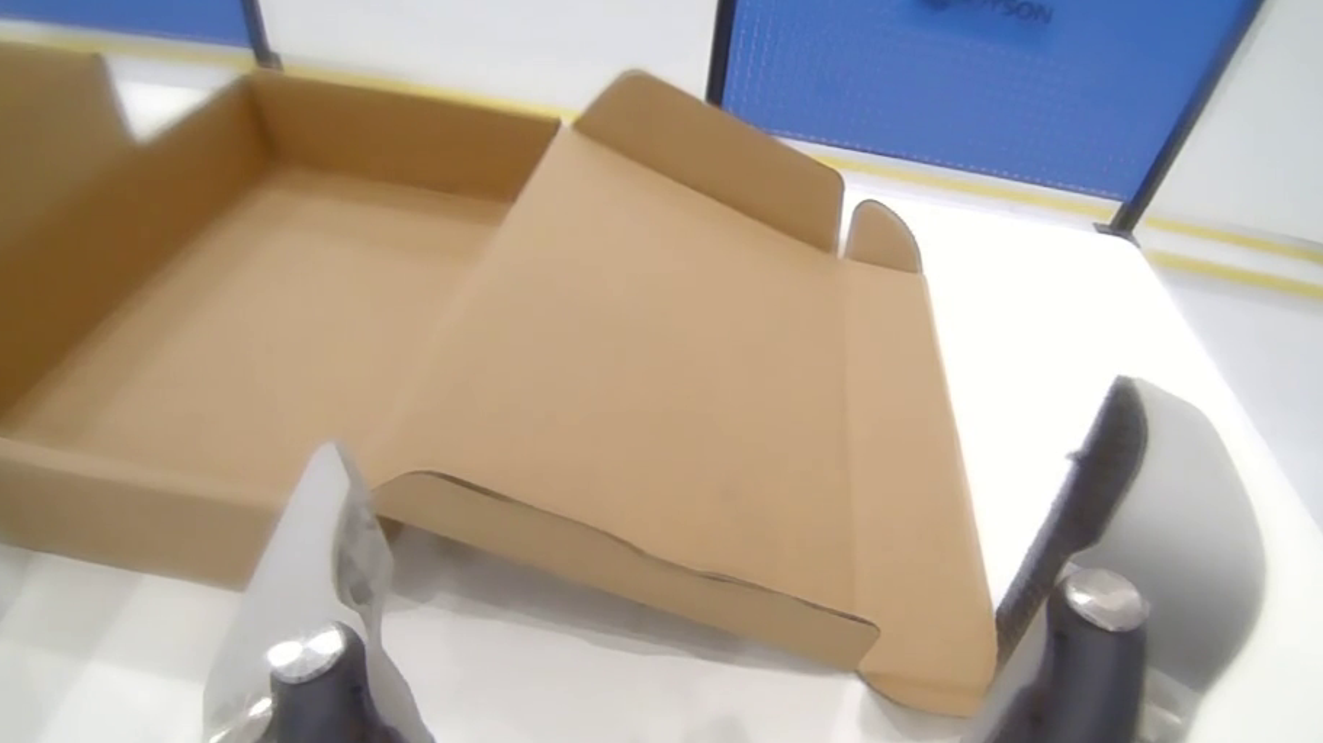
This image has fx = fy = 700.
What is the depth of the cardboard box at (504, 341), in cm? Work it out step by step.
Actual size ~ 48.5 cm
Edge pixels: (2, 253), (952, 420)
Size in the image = sqrt((952 - 2)**2 + (420 - 253)**2) = 965 px
Depth = focal length * actual size / size in the image = 700 * 48.5 / 965 = 35.2 cm
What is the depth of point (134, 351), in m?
0.35
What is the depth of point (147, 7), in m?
2.15
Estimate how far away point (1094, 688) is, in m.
0.07
